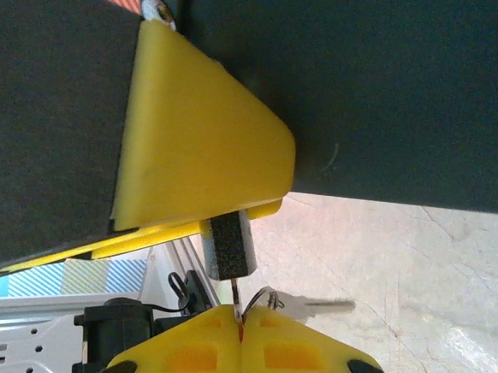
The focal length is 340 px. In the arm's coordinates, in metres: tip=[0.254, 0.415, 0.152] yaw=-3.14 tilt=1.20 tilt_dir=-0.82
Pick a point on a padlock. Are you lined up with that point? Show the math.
Padlock: pixel (228, 244)
Going straight down, the gripper lands at: (491, 310)
Error right in the picture ≈ 0.017 m (measured parallel to the ground, though from here the point appears left of the landing spot)
Error up in the picture ≈ 0.019 m
Picture right, in the arm's axes = (cos(yaw), sin(yaw)) = (cos(-3.14), sin(-3.14)) = (-1.000, -0.002)
Picture up, in the arm's axes = (-sin(yaw), cos(yaw)) = (0.002, -1.000)
Move = error right * picture right + error up * picture up = 0.017 * (-1.000, -0.002) + 0.019 * (0.002, -1.000) = (-0.017, -0.019) m
New position = tip + move = (0.254, 0.415) + (-0.017, -0.019) = (0.237, 0.396) m
Length of the move = sqrt((-0.017)^2 + (-0.019)^2) = 0.025 m
Lined up (within 0.02 m)? 0.025 >= 0.02, so no
